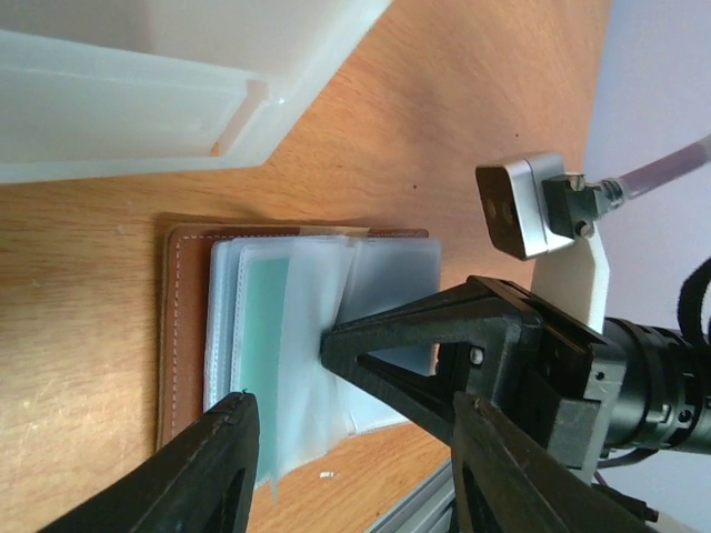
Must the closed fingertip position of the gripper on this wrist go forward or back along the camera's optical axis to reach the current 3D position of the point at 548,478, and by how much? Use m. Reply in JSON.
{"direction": "back", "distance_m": 0.036}

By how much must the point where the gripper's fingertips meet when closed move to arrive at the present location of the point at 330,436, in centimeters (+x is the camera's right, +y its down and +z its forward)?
(-1.0, 4.2, 9.3)

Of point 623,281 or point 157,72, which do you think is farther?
point 623,281

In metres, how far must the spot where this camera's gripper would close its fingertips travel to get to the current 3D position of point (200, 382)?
0.07

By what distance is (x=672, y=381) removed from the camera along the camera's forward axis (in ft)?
0.58

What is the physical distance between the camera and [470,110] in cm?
29.3

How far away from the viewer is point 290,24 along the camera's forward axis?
0.09 meters

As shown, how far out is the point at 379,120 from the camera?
0.21 metres

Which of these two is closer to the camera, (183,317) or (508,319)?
(183,317)

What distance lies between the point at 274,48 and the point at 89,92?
0.04 meters

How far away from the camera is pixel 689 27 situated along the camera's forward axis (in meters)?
0.62

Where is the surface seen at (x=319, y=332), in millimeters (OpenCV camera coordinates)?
(-14, 29, 183)

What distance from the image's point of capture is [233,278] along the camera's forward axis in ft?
0.46

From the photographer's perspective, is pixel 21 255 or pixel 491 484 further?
pixel 21 255

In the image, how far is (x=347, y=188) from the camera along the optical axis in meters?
0.20

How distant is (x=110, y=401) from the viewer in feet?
0.40

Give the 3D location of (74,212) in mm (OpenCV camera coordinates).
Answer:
(-69, -13, 108)

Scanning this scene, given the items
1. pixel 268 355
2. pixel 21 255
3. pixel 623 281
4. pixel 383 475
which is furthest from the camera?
pixel 623 281

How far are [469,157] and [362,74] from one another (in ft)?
0.45

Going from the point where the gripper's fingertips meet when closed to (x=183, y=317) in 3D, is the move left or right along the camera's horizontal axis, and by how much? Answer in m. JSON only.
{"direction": "left", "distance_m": 0.053}

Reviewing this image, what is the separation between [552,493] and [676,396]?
0.16 m

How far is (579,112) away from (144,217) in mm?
617

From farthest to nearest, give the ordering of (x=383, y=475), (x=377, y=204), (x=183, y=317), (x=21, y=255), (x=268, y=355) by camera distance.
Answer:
(x=383, y=475) > (x=377, y=204) > (x=268, y=355) > (x=183, y=317) > (x=21, y=255)

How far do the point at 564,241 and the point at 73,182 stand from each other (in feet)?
0.55

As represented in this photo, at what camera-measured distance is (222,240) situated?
139mm

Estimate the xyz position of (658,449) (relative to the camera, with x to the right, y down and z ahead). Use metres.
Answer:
(0.134, 0.081, 0.189)

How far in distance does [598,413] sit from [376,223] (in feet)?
0.41
